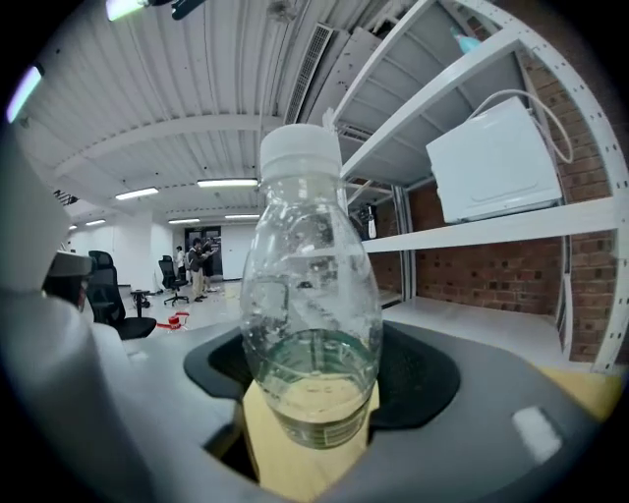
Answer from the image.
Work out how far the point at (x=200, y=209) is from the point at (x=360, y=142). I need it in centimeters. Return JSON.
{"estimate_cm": 554.8}

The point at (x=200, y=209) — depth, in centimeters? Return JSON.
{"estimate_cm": 423.1}

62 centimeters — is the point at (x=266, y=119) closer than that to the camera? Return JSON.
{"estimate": false}

